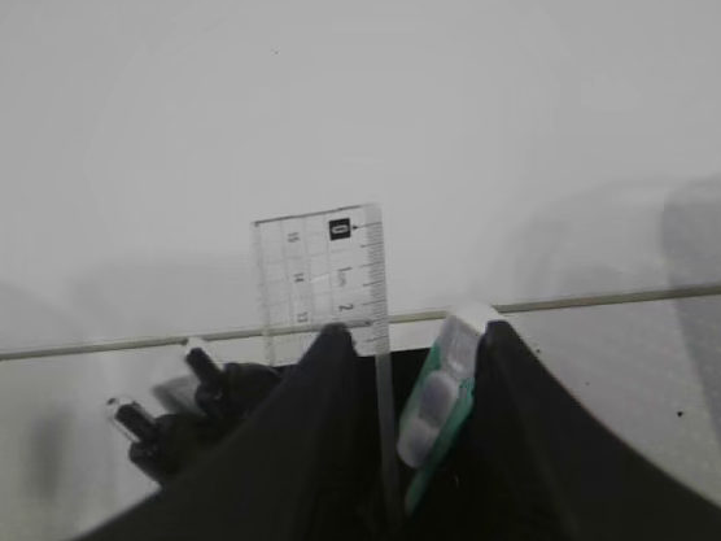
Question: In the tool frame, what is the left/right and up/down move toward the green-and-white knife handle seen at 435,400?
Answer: 0.6 cm right; 3.2 cm down.

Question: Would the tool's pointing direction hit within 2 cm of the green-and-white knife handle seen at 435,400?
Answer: nope

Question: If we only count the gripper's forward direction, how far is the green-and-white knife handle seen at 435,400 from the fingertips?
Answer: 2.0 cm.

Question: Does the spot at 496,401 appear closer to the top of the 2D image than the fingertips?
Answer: Nope.

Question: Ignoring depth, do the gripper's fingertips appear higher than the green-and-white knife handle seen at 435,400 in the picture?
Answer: Yep.

